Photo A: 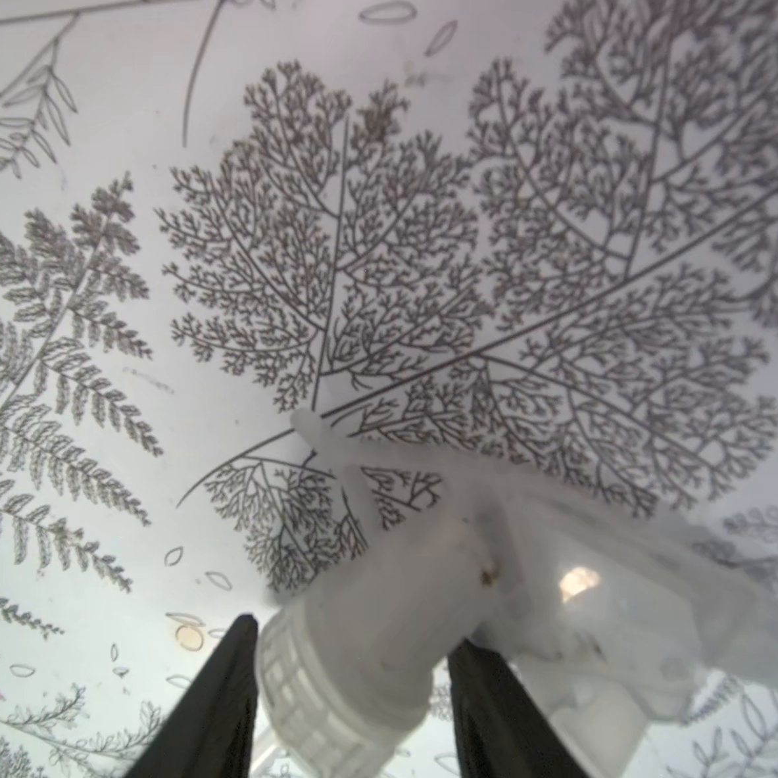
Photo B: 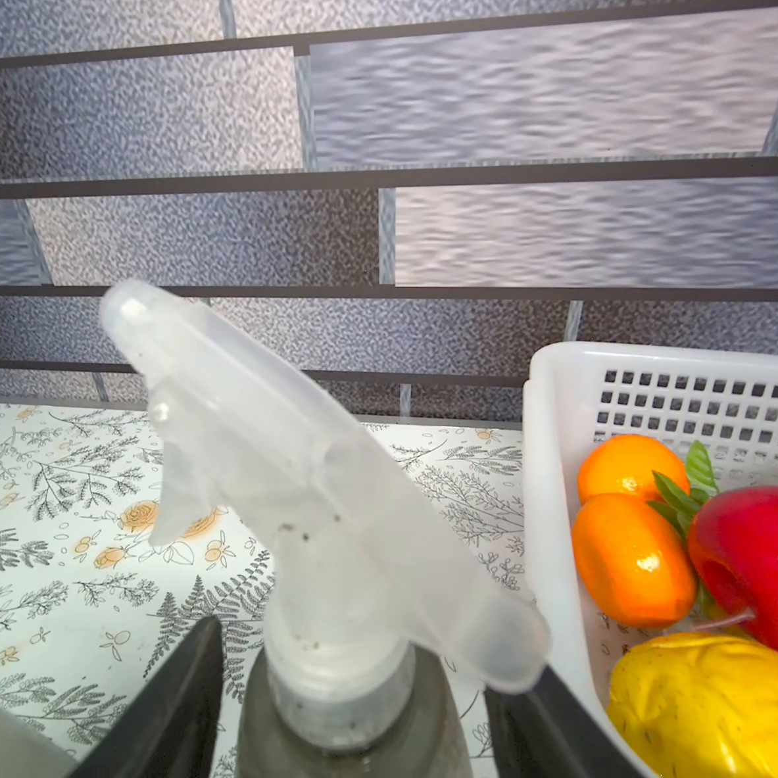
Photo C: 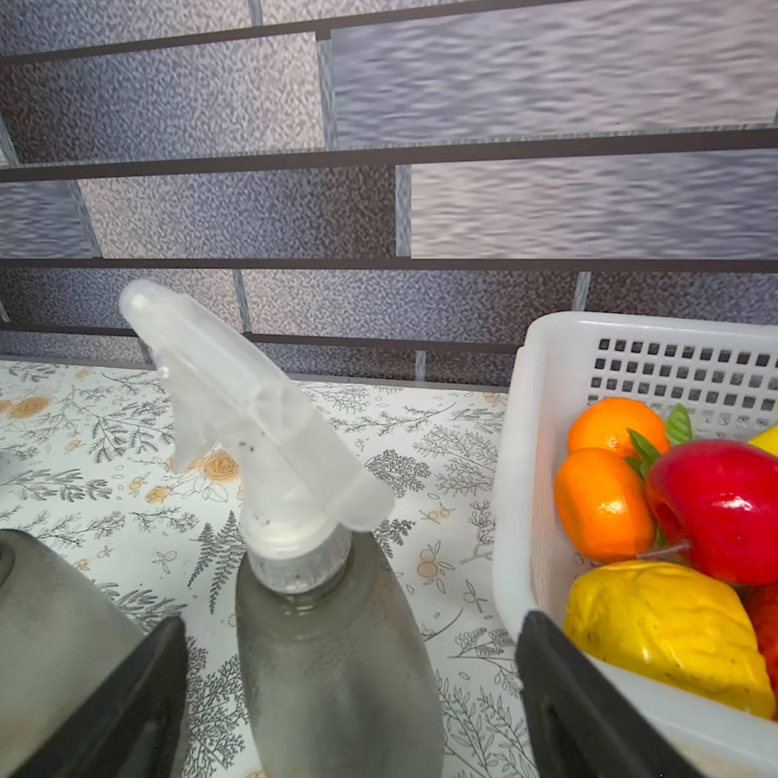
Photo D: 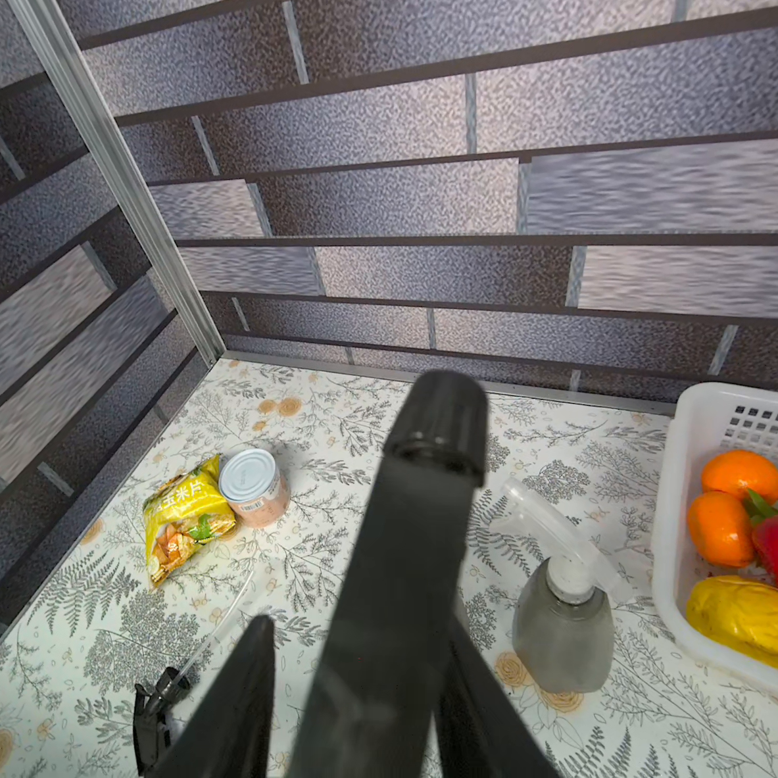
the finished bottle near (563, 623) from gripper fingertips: 29 cm
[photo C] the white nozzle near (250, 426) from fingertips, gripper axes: left 2 cm, then up 3 cm, then forward 3 cm
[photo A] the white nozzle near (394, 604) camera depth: 8 cm
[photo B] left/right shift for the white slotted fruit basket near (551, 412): right 11 cm
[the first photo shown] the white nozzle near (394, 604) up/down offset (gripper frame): up 2 cm
